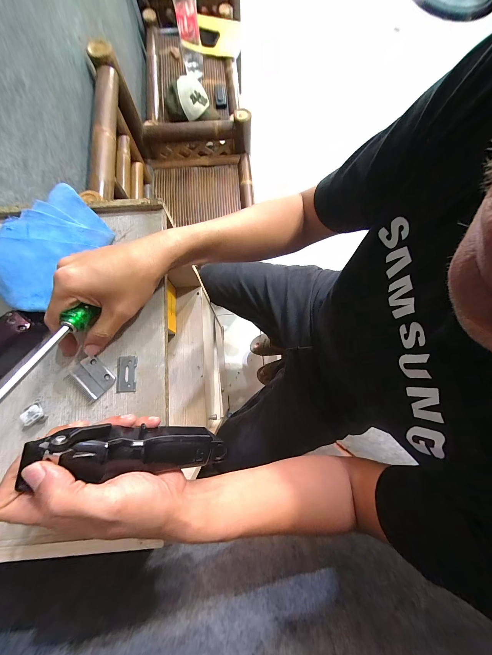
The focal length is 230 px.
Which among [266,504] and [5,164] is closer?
[266,504]

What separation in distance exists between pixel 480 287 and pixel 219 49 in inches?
60.23

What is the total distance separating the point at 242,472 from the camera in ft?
0.929

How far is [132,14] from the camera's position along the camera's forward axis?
994mm

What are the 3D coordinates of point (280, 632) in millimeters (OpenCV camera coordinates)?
(40, 353, 265)

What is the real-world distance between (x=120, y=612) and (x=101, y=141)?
0.981m

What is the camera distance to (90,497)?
164 mm

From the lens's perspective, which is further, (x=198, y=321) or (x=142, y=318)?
(x=198, y=321)

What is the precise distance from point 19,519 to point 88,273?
0.655ft

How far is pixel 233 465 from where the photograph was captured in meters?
0.572

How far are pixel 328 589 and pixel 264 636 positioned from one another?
0.101 meters

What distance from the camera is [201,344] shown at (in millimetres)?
562

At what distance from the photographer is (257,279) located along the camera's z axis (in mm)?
624

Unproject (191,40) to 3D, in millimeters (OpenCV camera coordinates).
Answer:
(-215, -1144, 912)

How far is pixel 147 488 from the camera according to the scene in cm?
18.8

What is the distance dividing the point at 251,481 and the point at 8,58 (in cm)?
86.9

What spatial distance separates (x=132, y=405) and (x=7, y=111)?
0.631 m

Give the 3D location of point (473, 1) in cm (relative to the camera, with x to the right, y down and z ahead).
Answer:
(143.1, -205.5, 144.3)

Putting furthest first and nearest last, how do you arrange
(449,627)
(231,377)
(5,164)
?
(231,377), (5,164), (449,627)

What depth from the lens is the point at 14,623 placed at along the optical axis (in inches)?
11.87

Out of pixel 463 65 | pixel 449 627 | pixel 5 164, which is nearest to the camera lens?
pixel 463 65

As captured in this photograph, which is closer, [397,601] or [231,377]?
[397,601]

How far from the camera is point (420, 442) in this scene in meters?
0.236
